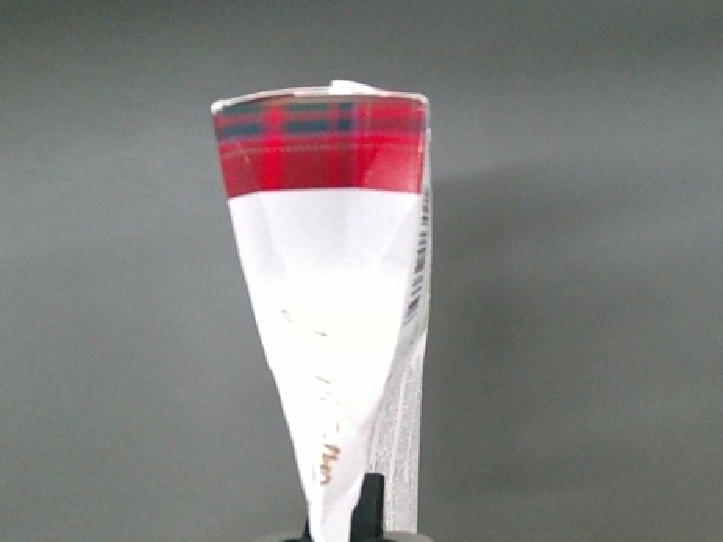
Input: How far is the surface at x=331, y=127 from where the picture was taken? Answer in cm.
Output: Around 11.3 cm
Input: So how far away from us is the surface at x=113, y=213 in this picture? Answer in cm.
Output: Around 39.2 cm
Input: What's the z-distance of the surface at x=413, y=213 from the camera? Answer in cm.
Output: Around 11.5 cm
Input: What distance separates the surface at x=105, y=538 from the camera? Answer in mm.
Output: Around 429 mm
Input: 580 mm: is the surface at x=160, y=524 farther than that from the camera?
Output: No
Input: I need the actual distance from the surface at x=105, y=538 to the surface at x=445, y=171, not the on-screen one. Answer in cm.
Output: Around 35.1 cm
